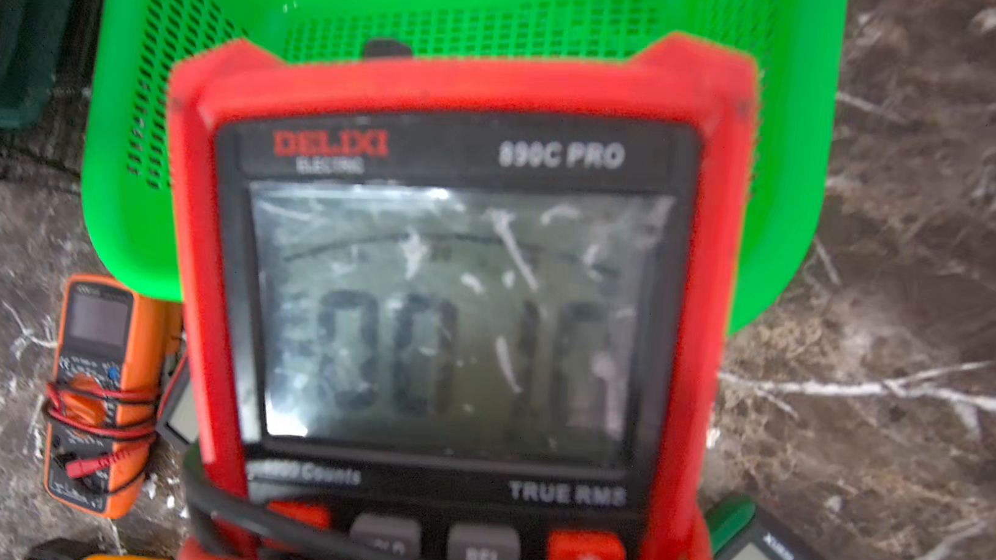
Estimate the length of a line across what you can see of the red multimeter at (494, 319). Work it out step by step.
Physical span ≈ 8.0 cm
Opposite edges: (186, 324), (726, 317)
Span in pixels = √((726 − 186)² + (324 − 317)²) = 540 px
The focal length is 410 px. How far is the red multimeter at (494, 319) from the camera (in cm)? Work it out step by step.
Distance = focal length × physical span ÷ span in pixels = 410 × 8.0 ÷ 540 = 6.1 cm
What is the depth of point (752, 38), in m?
0.194
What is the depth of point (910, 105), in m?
0.229
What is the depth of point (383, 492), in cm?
6.8
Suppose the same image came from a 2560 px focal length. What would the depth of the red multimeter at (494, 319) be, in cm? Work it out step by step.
Distance = focal length × physical span ÷ span in pixels = 2560 × 8.0 ÷ 540 = 37.9 cm
